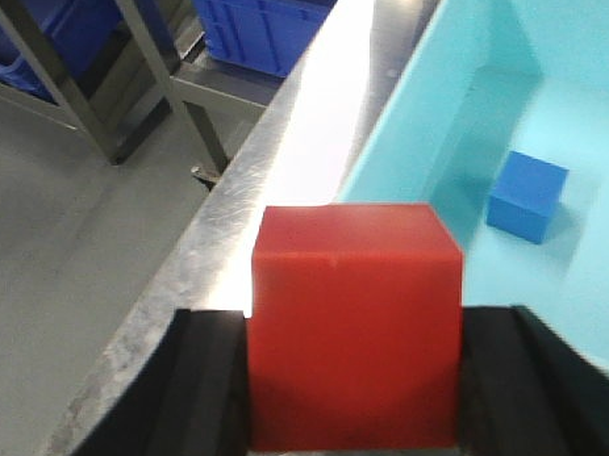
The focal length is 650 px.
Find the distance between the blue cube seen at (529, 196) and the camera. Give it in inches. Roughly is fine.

14 in

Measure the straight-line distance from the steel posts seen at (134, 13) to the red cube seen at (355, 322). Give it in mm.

876 mm

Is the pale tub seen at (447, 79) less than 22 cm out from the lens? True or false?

False

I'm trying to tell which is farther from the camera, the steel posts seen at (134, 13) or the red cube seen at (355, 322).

The steel posts

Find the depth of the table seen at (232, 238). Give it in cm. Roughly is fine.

40 cm

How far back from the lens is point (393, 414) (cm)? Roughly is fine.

11 cm

